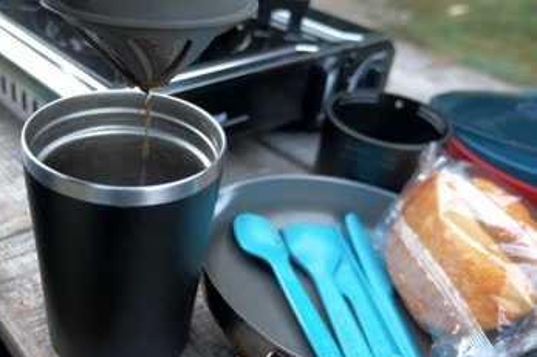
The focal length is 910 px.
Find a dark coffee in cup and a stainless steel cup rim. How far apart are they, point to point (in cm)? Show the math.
Dark coffee in cup: at (124, 159), depth ≈ 43.0 cm
Stainless steel cup rim: at (133, 112), depth ≈ 41.9 cm
Offset in the image plane ≈ 2.2 cm
Depth offset = 43.0 - 41.9 = 1.1 cm
Total distance = √(offset in the image plane² + depth offset²) = √(2.2² + 1.1²) = 2.5 cm
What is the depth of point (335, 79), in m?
0.601
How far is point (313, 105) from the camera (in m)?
0.616
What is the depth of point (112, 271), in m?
0.386
